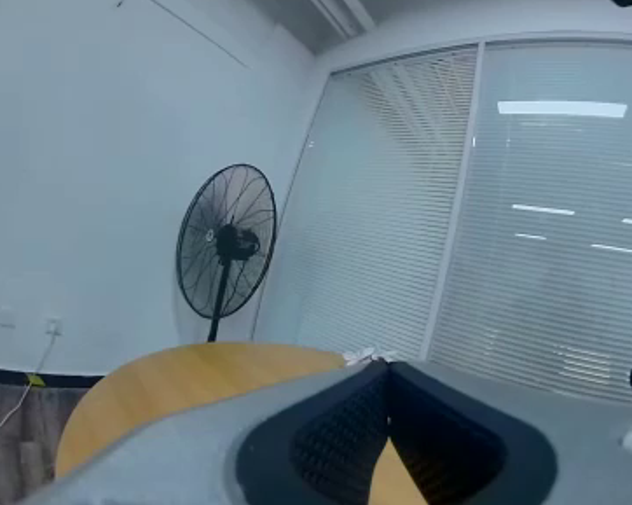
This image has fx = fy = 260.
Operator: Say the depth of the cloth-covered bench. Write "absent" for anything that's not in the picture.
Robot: absent
Operator: Guess how far point (364, 172) is from the lens.
Robot: It's roughly 134 cm from the lens.
Operator: Locate the standing fan with one point. Write "absent" for anything that's not in the picture.
Robot: (224, 249)
Operator: What is the distance between the camera and point (339, 322)?
Robot: Point (339, 322) sits about 127 cm away.
